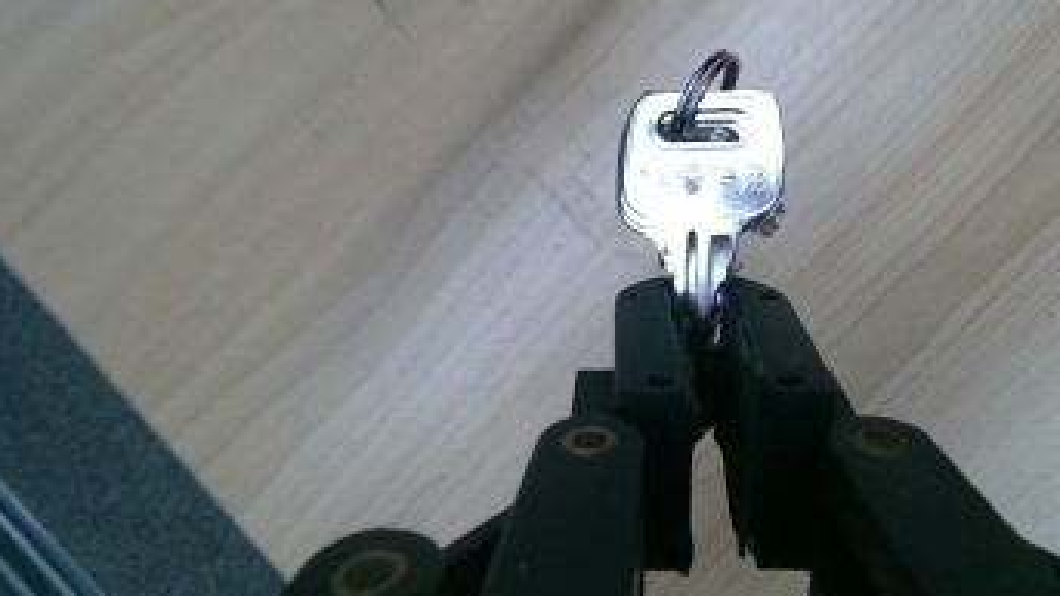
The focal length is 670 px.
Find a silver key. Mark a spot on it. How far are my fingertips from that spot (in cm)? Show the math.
Where the fingertips would meet: pixel (684, 341), depth ≈ 11.4 cm
Silver key: pixel (703, 180), depth ≈ 10.1 cm
Forward = object depth - fingertip depth = 10.1 - 11.4 = -1.3 cm
Right of the fingertips ≈ 0.2 cm
Down from the fingertips ≈ -2.5 cm
Straight-line distance = √(forward² + right² + down²) = √((-1.3)² + 0.2² + (-2.5)²) = 2.8 cm
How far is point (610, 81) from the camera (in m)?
0.21
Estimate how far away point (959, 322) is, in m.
0.20
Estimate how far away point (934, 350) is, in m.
0.20
